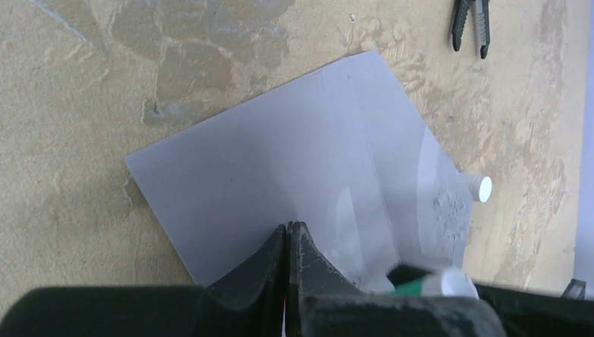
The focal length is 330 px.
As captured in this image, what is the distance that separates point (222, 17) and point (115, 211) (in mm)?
81

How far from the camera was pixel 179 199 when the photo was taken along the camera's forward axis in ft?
0.404

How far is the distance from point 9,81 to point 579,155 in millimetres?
621

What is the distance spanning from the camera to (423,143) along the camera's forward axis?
8.26 inches

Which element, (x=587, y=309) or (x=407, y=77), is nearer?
(x=587, y=309)

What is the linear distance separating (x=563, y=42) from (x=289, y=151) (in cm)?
40.3

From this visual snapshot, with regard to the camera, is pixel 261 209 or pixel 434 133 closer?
pixel 261 209

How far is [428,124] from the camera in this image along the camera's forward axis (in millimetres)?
216

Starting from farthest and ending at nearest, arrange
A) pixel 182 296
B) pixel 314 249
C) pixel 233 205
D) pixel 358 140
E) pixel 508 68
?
pixel 508 68 > pixel 358 140 > pixel 233 205 > pixel 314 249 > pixel 182 296

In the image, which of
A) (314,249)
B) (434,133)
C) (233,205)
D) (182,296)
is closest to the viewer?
(182,296)

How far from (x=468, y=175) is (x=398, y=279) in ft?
0.397

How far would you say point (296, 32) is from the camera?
146 mm

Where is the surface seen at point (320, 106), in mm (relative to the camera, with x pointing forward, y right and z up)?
(159, 12, 30)

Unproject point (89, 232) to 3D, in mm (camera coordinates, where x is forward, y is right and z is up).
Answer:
(107, -67, -21)

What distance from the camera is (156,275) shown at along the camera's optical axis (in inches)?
4.77

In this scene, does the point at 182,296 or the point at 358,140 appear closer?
the point at 182,296

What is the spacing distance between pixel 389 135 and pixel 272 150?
80 millimetres

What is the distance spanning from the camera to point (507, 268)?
0.334m

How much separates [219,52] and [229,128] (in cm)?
2.9

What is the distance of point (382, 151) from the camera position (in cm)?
18.8

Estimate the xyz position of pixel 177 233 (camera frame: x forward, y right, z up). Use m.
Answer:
(0.124, -0.045, -0.024)

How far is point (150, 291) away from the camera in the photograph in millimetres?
34

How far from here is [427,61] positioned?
0.681 ft
